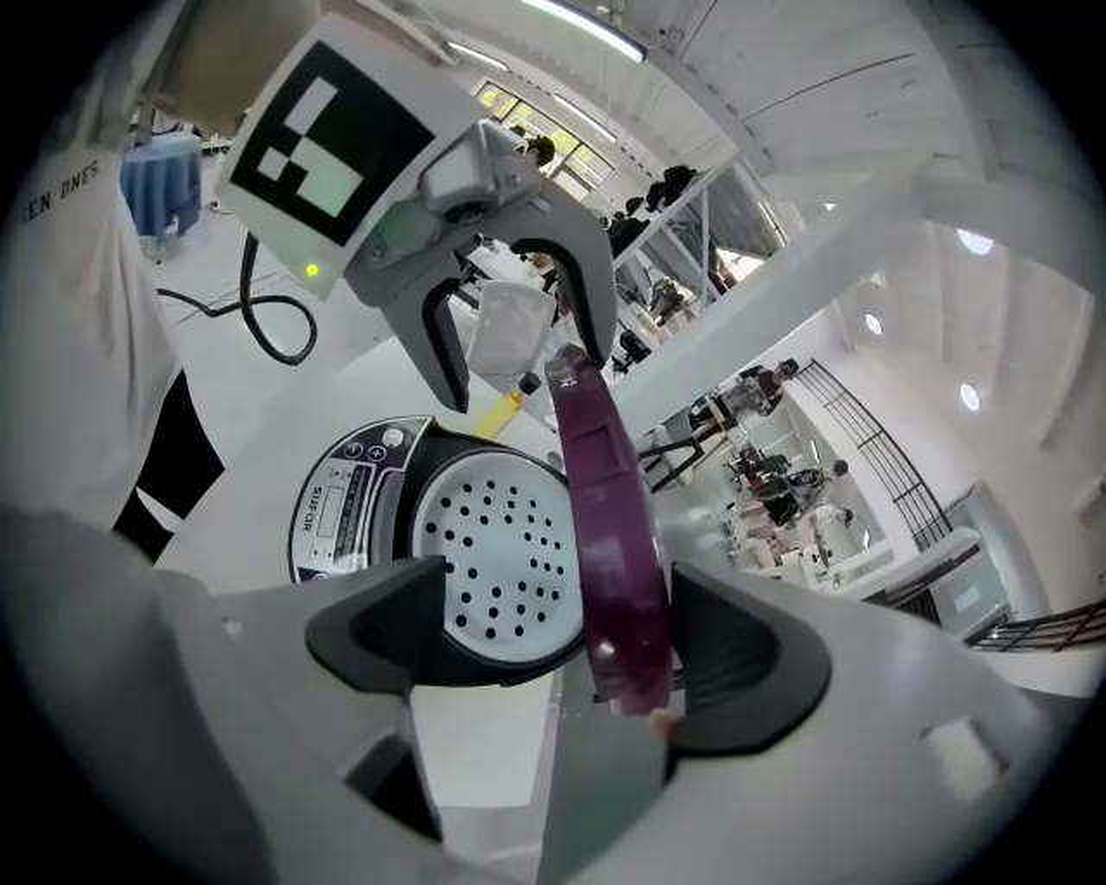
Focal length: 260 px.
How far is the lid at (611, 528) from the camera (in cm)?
10.3
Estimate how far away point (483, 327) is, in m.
0.842
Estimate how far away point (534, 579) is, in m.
0.294
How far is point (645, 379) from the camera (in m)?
1.158
